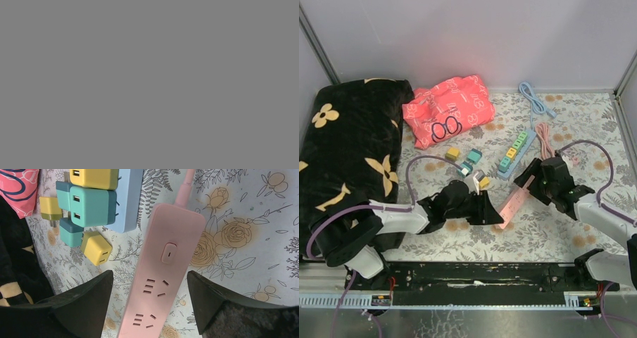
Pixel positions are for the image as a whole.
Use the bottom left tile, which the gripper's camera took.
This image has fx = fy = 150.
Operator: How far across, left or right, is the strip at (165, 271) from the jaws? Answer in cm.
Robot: right 1.3
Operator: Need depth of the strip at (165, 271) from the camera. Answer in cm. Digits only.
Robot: 12.3
